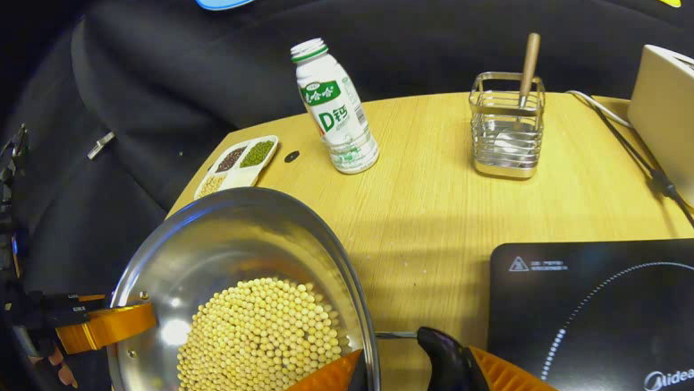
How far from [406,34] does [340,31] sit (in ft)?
0.437

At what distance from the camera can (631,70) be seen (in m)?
0.345

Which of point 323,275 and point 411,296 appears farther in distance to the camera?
point 411,296

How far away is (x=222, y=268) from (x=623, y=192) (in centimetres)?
42.1

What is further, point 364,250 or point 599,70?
point 599,70

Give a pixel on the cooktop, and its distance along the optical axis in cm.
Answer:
(626, 328), 9.9 cm

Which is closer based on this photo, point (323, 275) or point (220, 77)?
point (323, 275)

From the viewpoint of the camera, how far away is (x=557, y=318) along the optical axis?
12.9 cm

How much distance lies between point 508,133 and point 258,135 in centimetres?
53.4

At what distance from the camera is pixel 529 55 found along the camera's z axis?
0.250 meters

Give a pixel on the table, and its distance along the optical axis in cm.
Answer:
(430, 221), 28.7 cm

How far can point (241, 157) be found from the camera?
0.531m

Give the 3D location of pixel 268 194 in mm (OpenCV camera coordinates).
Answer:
(-52, -2, 187)

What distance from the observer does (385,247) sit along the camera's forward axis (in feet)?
0.938

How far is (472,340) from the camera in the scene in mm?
183

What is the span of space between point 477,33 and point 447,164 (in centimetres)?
35.6

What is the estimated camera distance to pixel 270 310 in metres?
0.203

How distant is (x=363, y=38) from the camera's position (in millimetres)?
513

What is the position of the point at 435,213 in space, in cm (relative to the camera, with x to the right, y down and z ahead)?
(9.3, 2.1, 29.3)
